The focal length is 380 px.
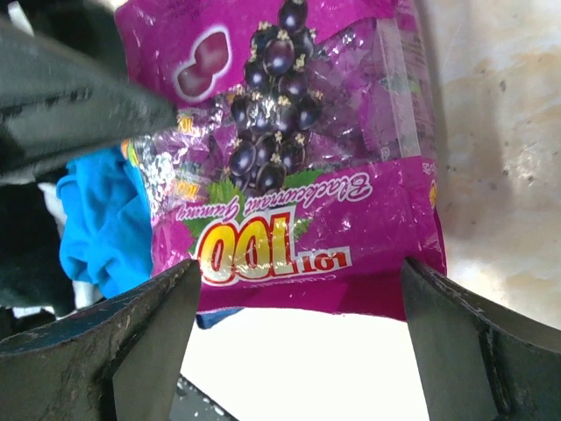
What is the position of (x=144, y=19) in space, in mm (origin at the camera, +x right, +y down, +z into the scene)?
(-69, -98, 199)

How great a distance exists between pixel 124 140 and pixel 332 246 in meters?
0.103

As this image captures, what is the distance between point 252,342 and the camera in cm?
28.9

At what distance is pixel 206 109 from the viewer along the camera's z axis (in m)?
0.177

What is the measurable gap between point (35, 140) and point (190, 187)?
65 millimetres

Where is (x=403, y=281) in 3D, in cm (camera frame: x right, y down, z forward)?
(4.6, 2.7, 13.8)

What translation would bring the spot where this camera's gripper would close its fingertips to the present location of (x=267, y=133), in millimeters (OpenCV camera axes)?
(-13, -53, 10)

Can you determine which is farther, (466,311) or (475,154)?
(475,154)

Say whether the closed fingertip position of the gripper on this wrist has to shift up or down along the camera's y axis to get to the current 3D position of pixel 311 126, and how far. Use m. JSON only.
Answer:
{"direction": "up", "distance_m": 0.055}

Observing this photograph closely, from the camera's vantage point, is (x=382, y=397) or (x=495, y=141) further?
(x=382, y=397)

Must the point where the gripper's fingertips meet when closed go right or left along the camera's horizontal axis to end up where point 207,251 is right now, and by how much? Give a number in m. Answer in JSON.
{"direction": "left", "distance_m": 0.040}

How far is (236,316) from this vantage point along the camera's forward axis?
0.301 m

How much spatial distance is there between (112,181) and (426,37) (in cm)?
26.5

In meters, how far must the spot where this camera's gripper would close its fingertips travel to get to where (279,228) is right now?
0.018

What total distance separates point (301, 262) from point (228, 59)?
0.315 feet

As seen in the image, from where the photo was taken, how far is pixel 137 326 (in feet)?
0.313

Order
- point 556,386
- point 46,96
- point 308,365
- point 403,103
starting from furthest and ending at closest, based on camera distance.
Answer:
point 308,365
point 46,96
point 403,103
point 556,386

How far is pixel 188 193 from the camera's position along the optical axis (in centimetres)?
18.1

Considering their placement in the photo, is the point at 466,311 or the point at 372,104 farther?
the point at 372,104

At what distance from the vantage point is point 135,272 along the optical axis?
0.324 m

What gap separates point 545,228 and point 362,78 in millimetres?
96

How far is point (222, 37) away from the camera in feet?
0.569

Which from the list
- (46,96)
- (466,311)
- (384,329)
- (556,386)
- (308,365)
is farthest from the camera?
(308,365)

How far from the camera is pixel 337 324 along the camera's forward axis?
22.9 cm

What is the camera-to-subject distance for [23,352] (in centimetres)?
6.5

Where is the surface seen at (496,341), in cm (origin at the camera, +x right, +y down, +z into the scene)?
(4.4, 2.6, 7.3)

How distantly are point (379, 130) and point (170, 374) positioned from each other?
0.108 meters
